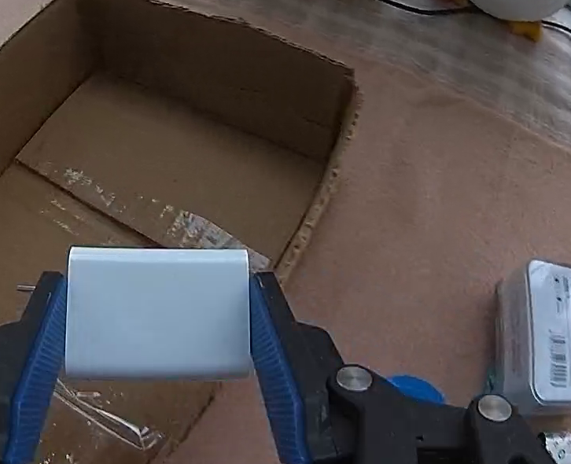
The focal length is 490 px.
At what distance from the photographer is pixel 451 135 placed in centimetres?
27.7

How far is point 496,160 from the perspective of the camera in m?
0.273

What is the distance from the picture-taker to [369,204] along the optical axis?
251 millimetres

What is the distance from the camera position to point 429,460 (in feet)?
0.256

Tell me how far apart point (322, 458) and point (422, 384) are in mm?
146

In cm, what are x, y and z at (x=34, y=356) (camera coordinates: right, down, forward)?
(-4.5, 2.5, 7.9)

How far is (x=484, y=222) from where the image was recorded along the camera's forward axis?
0.254 meters

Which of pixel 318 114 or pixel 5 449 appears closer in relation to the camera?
pixel 5 449

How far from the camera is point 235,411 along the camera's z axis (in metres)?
0.202

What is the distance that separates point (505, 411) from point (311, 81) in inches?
6.69

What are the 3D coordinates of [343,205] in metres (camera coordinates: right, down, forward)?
(0.030, -0.013, 0.250)

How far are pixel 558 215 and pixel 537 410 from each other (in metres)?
0.123

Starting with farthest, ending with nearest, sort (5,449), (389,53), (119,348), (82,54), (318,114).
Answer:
(389,53), (82,54), (318,114), (119,348), (5,449)

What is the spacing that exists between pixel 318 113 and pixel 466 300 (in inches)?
4.69

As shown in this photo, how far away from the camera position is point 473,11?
1.099 feet

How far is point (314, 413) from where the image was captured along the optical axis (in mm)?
80

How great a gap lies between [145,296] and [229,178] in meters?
0.135

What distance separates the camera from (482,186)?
264 mm

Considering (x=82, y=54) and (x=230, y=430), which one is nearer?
(x=230, y=430)

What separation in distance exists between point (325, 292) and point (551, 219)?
0.487ft

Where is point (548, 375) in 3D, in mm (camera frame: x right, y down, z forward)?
(119, 65, 186)

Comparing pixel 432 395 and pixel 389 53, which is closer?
pixel 432 395

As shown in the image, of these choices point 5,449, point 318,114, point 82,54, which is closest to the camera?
point 5,449
